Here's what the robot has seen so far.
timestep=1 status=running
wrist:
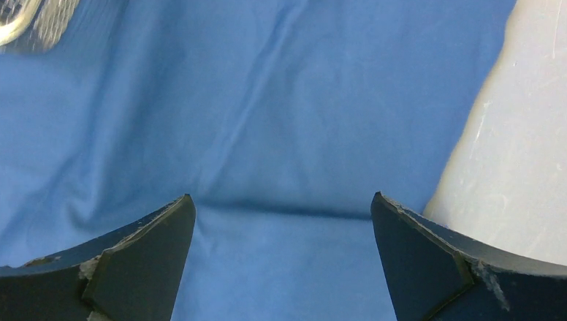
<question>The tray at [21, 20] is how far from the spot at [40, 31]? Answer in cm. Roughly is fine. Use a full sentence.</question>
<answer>The segment joining the spot at [40, 31] and the tray at [21, 20] has a length of 7 cm.</answer>
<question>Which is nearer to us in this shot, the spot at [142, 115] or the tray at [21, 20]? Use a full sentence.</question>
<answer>Of the spot at [142, 115] and the tray at [21, 20], the camera is closer to the tray at [21, 20].</answer>
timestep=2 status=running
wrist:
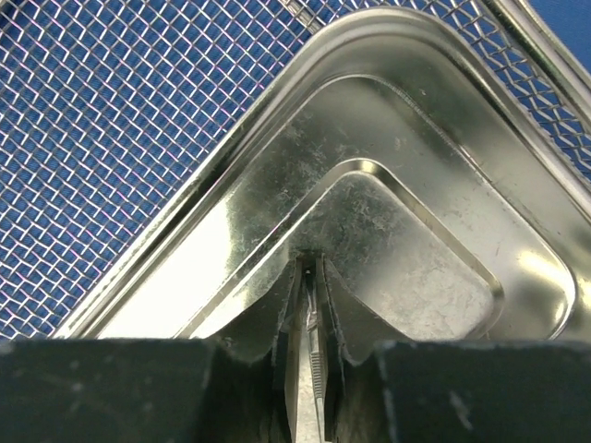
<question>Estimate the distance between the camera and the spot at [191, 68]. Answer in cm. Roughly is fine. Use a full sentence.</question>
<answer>In camera coordinates, the spot at [191, 68] has a depth of 14 cm.</answer>
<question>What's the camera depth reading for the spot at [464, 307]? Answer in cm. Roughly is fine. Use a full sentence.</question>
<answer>The distance between the camera and the spot at [464, 307] comes out to 16 cm.</answer>
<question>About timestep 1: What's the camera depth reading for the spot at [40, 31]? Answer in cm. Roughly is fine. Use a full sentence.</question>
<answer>Looking through the camera, the spot at [40, 31] is about 22 cm away.</answer>
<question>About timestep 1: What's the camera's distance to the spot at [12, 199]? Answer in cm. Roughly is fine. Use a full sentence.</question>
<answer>The camera is separated from the spot at [12, 199] by 22 cm.</answer>
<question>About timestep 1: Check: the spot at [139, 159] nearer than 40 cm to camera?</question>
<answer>yep</answer>
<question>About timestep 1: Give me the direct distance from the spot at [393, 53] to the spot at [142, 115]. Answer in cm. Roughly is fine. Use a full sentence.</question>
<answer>The Euclidean distance from the spot at [393, 53] to the spot at [142, 115] measures 25 cm.</answer>
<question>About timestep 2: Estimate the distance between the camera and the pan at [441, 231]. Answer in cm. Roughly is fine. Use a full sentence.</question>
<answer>The range from the camera to the pan at [441, 231] is 15 cm.</answer>
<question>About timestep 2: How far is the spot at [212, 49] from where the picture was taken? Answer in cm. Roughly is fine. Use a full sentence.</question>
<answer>In camera coordinates, the spot at [212, 49] has a depth of 14 cm.</answer>
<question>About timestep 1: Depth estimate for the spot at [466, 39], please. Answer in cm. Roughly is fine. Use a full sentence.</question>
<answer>The spot at [466, 39] is at a depth of 37 cm.</answer>
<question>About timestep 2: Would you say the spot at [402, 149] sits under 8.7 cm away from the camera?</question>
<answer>nope</answer>
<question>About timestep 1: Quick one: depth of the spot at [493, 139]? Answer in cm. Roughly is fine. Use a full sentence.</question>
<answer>The camera sees the spot at [493, 139] at a depth of 36 cm.</answer>
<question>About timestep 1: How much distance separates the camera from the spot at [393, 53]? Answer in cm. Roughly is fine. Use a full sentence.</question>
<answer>The spot at [393, 53] has a depth from the camera of 33 cm.</answer>
